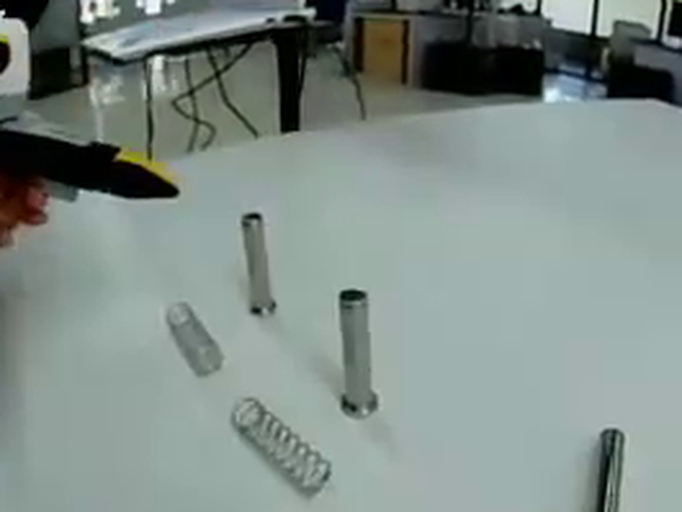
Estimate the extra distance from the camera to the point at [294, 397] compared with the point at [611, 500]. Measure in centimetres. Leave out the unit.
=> 7.7
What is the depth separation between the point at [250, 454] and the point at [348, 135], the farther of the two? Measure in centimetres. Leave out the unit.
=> 44.6
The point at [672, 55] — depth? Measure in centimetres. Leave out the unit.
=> 315.2
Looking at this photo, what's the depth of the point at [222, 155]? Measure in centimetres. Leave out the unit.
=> 60.1
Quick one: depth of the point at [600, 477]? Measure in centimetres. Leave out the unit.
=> 17.7
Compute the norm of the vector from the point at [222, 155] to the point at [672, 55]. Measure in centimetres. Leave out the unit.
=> 376.1
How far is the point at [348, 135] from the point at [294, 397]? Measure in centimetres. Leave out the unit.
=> 46.7
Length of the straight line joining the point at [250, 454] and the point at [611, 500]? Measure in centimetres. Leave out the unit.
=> 14.3
